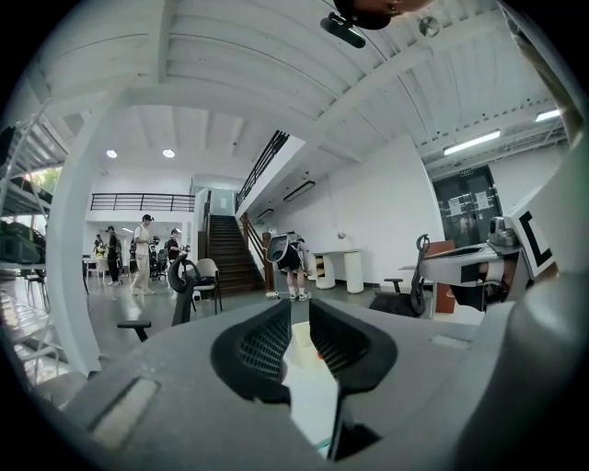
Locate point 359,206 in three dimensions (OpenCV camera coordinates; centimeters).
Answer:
(121.2, -46.9, 250.1)

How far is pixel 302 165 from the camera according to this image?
2722 millimetres

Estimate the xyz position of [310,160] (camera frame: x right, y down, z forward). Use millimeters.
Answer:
(287, -1408, 2581)

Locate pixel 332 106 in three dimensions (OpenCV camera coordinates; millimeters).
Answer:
(471, -1615, 1396)

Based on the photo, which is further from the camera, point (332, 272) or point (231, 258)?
point (231, 258)

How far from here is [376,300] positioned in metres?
1.350

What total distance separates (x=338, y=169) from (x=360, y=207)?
1.043 meters

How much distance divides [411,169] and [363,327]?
2633 millimetres

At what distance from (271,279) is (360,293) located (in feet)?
5.910

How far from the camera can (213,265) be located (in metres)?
1.845

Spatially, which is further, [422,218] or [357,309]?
[422,218]

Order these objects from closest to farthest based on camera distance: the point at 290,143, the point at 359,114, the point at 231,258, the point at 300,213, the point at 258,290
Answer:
the point at 359,114 → the point at 290,143 → the point at 258,290 → the point at 231,258 → the point at 300,213

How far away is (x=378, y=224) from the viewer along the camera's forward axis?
2197mm

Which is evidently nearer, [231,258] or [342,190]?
[342,190]

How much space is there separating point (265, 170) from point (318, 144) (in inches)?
62.91

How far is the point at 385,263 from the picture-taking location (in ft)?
6.837

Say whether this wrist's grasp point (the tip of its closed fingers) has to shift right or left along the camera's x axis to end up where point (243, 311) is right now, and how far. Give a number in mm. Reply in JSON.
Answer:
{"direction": "left", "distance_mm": 42}

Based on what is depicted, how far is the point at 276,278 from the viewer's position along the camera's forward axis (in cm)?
402.4

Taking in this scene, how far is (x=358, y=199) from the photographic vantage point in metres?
2.511

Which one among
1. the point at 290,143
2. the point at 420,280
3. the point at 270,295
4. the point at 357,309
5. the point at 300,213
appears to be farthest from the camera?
the point at 300,213

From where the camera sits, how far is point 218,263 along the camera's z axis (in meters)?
3.096

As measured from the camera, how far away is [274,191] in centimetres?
377.0

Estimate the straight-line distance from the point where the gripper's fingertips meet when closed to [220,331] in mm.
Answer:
71

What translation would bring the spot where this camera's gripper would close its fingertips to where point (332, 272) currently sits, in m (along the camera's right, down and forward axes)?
(0.731, 0.799, 2.580)

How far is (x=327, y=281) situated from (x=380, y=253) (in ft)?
3.750

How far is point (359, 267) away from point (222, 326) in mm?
2504

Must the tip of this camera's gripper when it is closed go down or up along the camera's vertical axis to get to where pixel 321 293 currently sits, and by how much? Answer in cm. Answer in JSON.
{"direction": "down", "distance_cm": 110.6}
